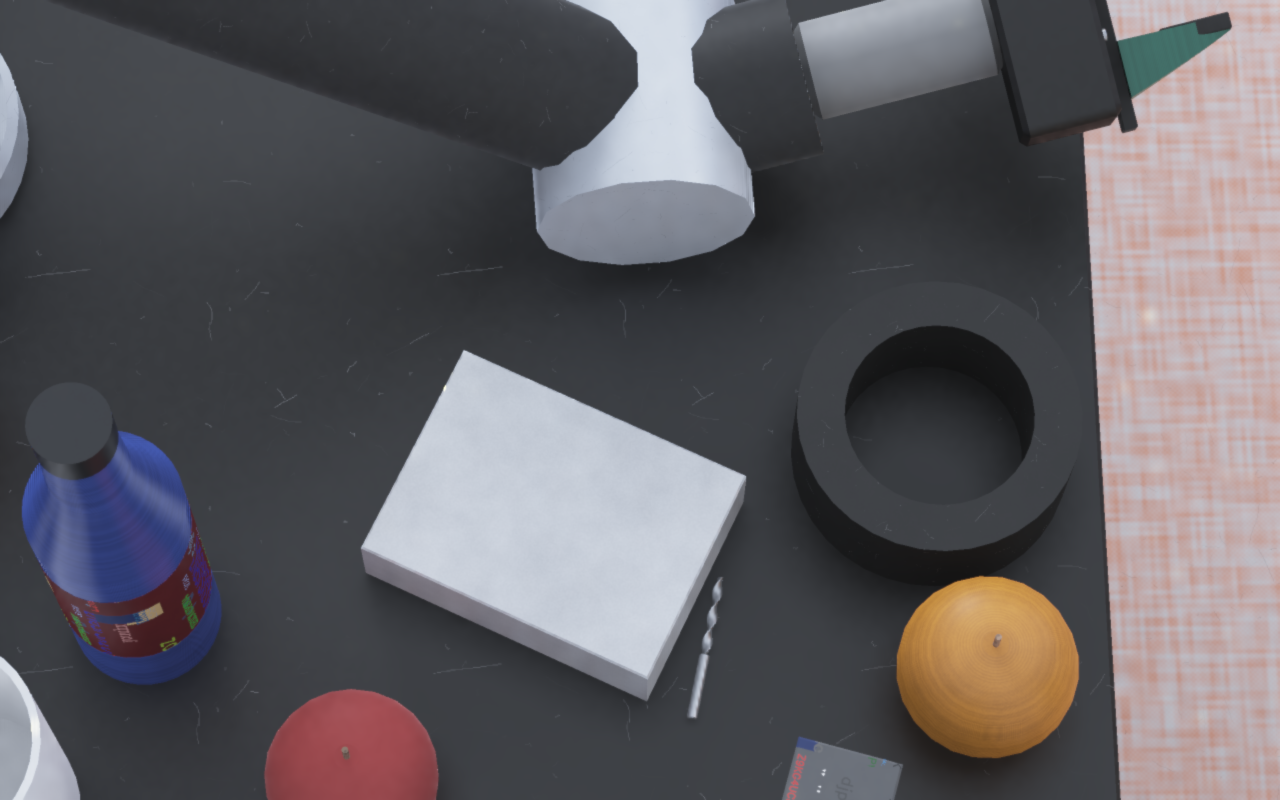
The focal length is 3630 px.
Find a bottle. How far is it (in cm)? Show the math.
Position in the image: (117, 540)
Opposite edges: (37, 559), (189, 505)
Size in the image = √((189 - 37)² + (559 - 505)²) = 161 px
Actual size ≈ 5.9 cm
Distance from the camera = focal length · actual size / size in the image = 3630 · 5.9 / 161 = 133.0 cm
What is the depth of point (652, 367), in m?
1.506
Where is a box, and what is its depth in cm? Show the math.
Position in the image: (554, 524)
Opposite edges: (408, 457), (699, 590)
Size in the image = √((699 - 408)² + (590 - 457)²) = 320 px
Actual size ≈ 12.9 cm
Distance from the camera = focal length · actual size / size in the image = 3630 · 12.9 / 320 = 146.3 cm
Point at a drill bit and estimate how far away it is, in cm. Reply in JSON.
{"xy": [704, 656], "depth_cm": 146.0}
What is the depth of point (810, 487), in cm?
145.7
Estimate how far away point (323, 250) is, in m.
1.522
